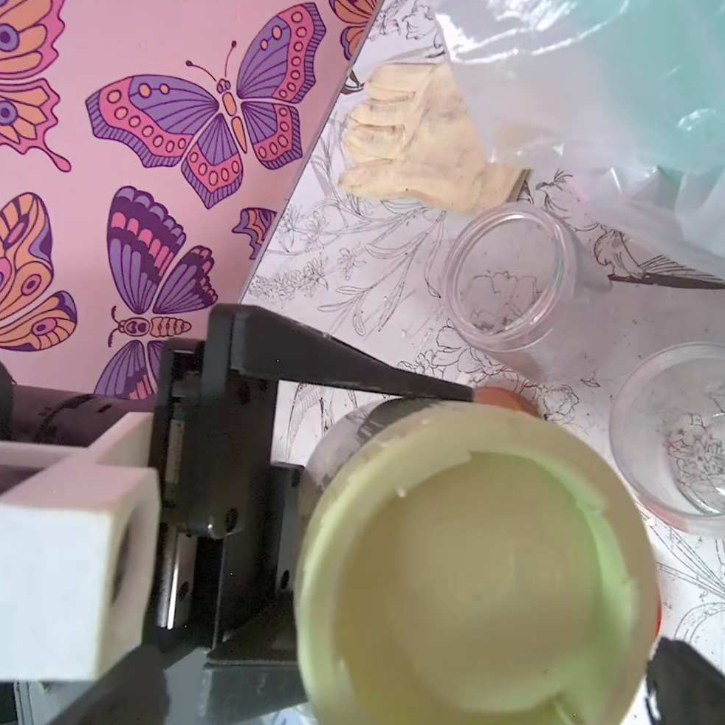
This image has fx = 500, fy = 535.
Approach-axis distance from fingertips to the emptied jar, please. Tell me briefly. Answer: 21 centimetres or so.
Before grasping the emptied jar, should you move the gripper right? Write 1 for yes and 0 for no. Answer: 1
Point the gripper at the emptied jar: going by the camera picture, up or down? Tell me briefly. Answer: Up, toward the emptied jar.
